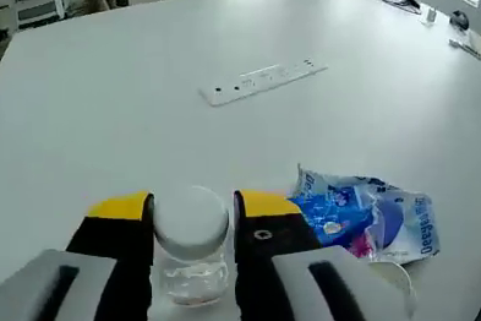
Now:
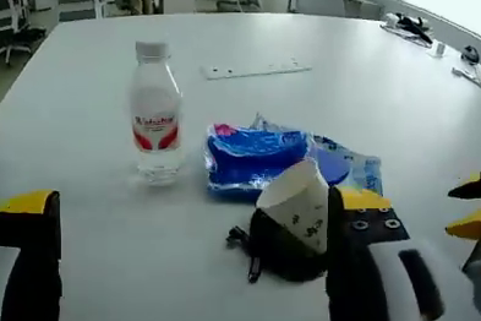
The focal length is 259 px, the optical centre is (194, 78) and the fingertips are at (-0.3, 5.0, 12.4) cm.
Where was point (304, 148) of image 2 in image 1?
[368, 223]
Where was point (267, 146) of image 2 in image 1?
[323, 224]
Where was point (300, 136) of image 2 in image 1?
[356, 196]
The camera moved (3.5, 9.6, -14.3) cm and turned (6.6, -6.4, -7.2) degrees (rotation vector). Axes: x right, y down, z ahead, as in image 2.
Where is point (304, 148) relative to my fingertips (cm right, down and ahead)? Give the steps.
In image 1: (368, 223)
Lens distortion: too large to triangulate
Depth by eye: about 28.7 cm
Right of the camera: about 13.4 cm
Down from the camera: about 8.6 cm
Offset = (right, down, depth) - fingertips = (13.4, 8.6, 28.7) - (-0.3, 5.0, 12.4) = (13.7, 3.6, 16.3) cm
Would closing now pinch that exact spot? no
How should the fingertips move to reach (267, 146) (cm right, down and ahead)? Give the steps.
In image 1: (323, 224)
Lens distortion: too large to triangulate
Depth by eye: about 31.3 cm
Right of the camera: about 9.4 cm
Down from the camera: about 8.7 cm
Offset = (right, down, depth) - fingertips = (9.4, 8.7, 31.3) - (-0.3, 5.0, 12.4) = (9.7, 3.7, 18.9) cm
Would closing now pinch that exact spot? no
